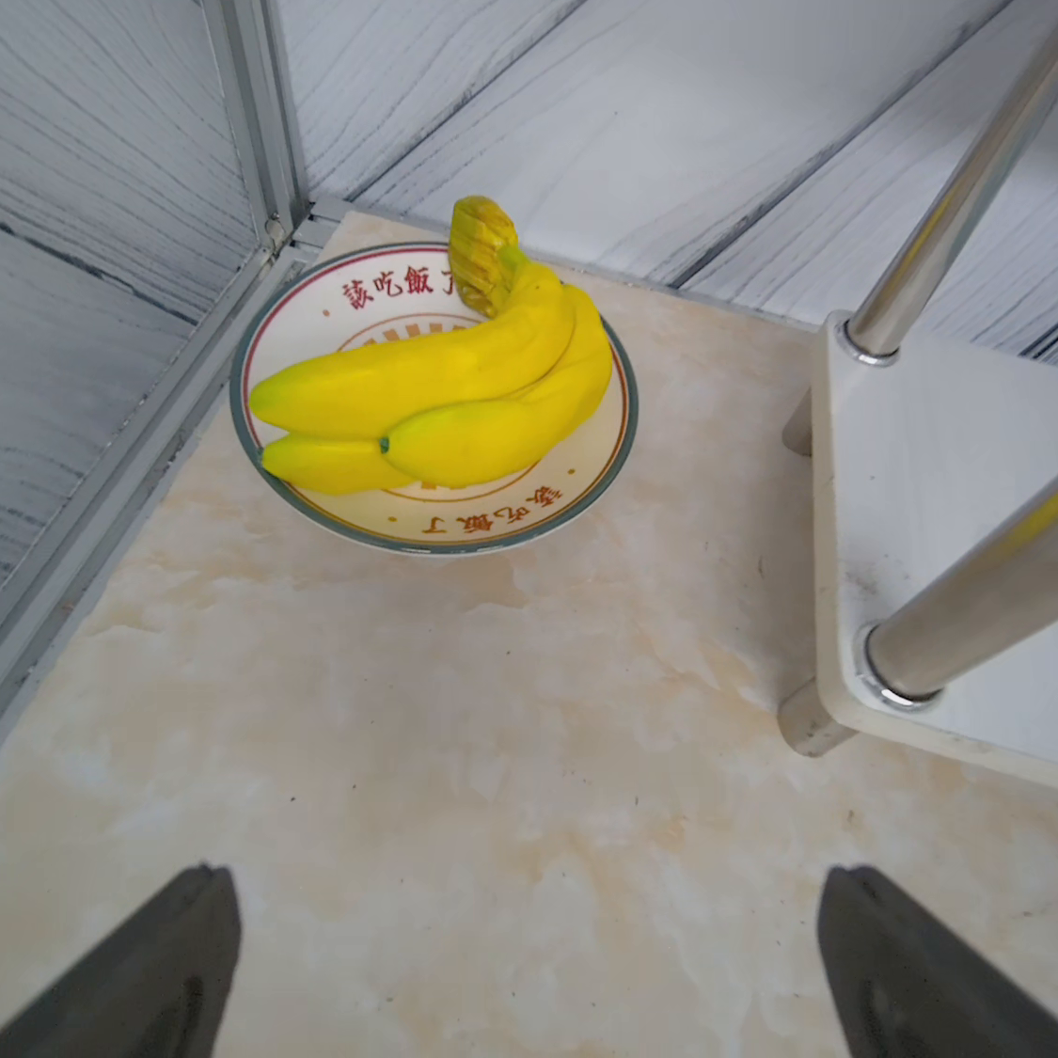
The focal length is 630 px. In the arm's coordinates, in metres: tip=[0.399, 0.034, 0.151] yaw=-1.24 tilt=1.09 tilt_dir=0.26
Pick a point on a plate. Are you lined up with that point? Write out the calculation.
Plate: at (371, 295)
Spot straight below the gripper: (457, 951)
Gap right in the image ≈ -0.060 m
Gap up in the image ≈ 0.286 m
Image right, in the arm's axes = (cos(yaw), sin(yaw)) = (cos(-1.24), sin(-1.24)) = (0.325, -0.946)
Image up, in the arm's axes = (-sin(yaw), cos(yaw)) = (0.946, 0.325)
Move = gap right * image right + gap up * image up = -0.060 * (0.325, -0.946) + 0.286 * (0.946, 0.325) = (0.251, 0.150) m
Target = tip + move = (0.399, 0.034) + (0.251, 0.150) = (0.650, 0.184) m
Distance to move = sqrt(0.251^2 + 0.150^2) = 0.292 m
Lined up (within 0.02 m)? 0.292 >= 0.02, so no
